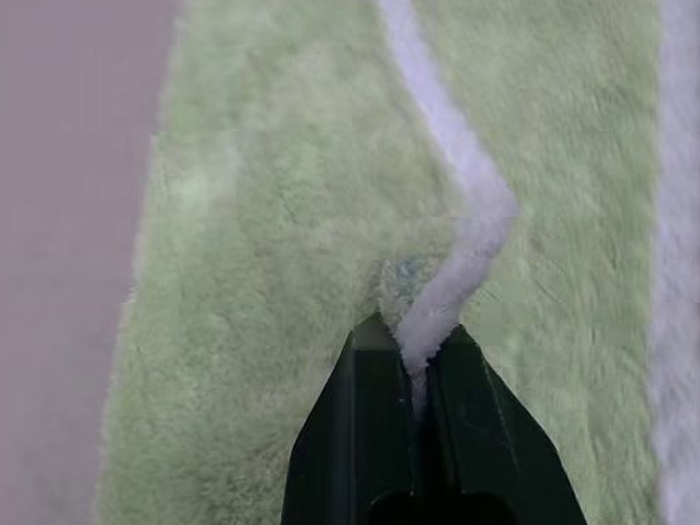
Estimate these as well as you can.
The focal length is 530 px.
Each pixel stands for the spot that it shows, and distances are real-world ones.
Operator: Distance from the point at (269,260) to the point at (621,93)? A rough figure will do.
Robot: 8 cm
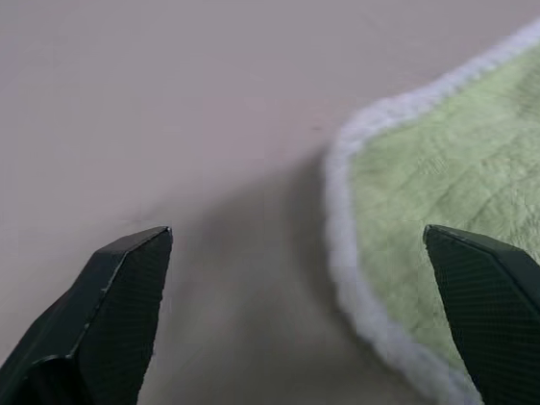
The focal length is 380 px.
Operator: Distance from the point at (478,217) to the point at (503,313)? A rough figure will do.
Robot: 7 cm
